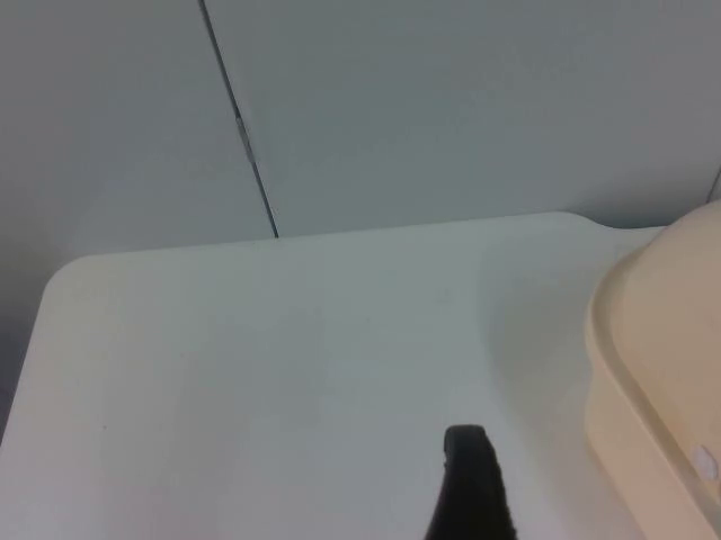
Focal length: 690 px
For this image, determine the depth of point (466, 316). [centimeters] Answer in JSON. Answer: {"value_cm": 58}
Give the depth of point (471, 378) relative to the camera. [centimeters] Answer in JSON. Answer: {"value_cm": 54}
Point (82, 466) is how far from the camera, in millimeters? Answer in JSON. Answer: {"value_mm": 527}
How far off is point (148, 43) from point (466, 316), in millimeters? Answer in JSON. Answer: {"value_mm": 319}
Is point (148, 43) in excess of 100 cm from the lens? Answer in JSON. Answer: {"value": false}
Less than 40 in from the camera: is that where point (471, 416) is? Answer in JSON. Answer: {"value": true}
